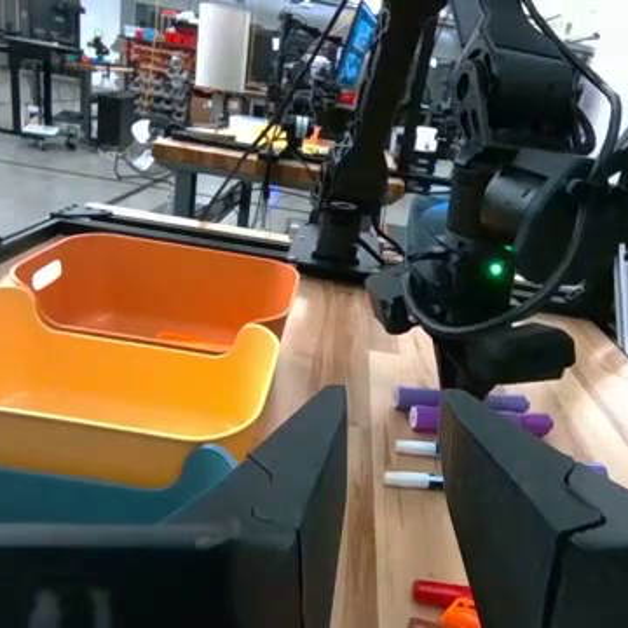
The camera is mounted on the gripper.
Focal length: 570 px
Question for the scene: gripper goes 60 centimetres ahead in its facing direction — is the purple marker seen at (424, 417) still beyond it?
No
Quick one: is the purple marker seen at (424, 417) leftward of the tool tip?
No
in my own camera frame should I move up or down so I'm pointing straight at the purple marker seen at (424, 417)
Down
